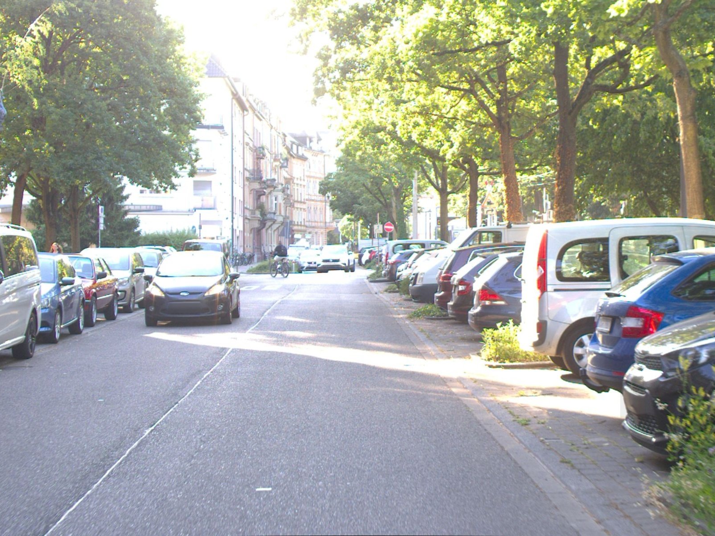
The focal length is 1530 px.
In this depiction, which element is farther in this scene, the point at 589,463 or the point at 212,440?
the point at 212,440

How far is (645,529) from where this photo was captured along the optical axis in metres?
8.15

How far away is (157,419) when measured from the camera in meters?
13.7

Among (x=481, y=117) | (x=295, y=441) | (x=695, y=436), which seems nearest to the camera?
(x=695, y=436)

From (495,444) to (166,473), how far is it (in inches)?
113

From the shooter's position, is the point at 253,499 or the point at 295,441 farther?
the point at 295,441

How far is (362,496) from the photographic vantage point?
936 cm

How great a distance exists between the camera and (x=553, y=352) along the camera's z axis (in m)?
17.5

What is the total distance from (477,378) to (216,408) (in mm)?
4665

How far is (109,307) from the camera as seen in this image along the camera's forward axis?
30200 millimetres

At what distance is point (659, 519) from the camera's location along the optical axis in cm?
795

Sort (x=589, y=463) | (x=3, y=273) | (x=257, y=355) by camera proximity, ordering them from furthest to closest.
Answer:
(x=257, y=355) → (x=3, y=273) → (x=589, y=463)

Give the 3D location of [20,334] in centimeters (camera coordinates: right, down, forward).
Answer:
(-461, 91, 2097)

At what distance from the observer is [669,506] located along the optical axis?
8517 mm

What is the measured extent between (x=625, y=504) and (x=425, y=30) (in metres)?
25.9

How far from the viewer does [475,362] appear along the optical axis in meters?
20.7

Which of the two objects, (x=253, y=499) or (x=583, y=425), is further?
(x=583, y=425)

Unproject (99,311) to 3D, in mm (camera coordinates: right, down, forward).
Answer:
(-4974, 834, 29558)

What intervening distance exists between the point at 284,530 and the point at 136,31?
153 ft

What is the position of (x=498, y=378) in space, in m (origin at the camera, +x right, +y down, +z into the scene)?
(1.67, 1.31, 18.21)

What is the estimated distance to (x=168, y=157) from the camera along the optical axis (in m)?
57.0

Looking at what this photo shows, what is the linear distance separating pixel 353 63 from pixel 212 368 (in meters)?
26.3

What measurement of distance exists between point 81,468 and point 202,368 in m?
8.60
